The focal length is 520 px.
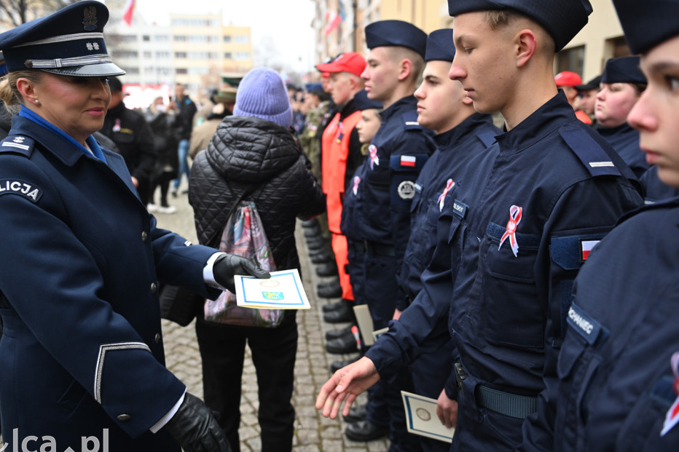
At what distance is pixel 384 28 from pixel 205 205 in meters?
2.00

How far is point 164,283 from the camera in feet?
7.91

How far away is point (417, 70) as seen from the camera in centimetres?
388

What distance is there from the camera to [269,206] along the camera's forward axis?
271 cm

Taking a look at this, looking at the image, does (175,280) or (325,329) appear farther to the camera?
(325,329)

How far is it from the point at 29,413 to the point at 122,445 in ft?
1.11

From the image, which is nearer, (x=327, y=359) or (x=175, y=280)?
(x=175, y=280)

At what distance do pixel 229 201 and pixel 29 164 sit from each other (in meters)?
1.15

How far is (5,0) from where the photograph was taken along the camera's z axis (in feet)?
37.6

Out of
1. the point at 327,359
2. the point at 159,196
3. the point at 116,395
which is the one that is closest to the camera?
the point at 116,395

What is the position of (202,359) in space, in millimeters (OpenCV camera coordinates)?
(-772, 757, 2897)

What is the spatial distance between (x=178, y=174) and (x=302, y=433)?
9452 mm

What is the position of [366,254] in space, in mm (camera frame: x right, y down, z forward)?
(190, 204, 3709)

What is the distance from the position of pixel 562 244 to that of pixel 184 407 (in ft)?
4.22

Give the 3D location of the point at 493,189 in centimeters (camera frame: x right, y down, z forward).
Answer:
(50, -12, 167)

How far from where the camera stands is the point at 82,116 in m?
1.84

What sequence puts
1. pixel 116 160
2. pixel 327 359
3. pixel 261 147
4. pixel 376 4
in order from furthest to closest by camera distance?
pixel 376 4 → pixel 327 359 → pixel 261 147 → pixel 116 160

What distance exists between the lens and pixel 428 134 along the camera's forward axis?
11.1 ft

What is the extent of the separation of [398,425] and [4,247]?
7.48 ft

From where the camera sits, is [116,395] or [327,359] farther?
[327,359]

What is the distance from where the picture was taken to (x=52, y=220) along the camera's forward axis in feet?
5.17

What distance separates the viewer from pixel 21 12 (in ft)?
34.4

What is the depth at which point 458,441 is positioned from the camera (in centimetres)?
176
